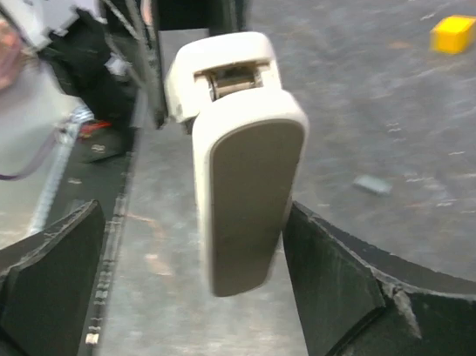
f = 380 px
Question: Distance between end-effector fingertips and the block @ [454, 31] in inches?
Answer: approx. 14.5 inches

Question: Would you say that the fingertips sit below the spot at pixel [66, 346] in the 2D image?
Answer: no

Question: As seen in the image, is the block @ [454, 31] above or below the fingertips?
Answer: above

